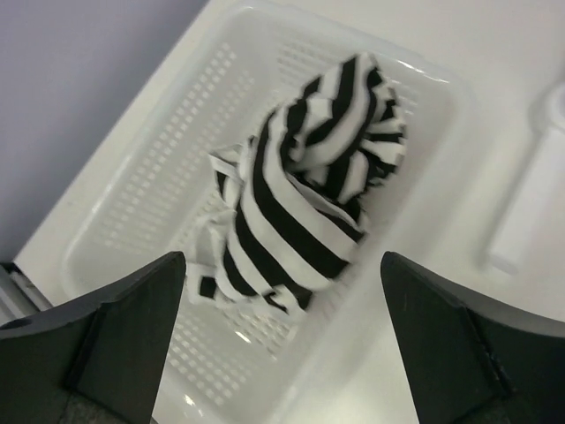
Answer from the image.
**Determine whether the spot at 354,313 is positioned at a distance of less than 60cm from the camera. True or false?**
True

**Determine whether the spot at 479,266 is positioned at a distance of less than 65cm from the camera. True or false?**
True

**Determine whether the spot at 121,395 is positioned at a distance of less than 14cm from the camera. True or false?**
True

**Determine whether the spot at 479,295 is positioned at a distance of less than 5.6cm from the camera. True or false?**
False

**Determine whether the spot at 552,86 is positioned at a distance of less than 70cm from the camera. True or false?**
True

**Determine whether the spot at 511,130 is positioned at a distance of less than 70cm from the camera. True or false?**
True

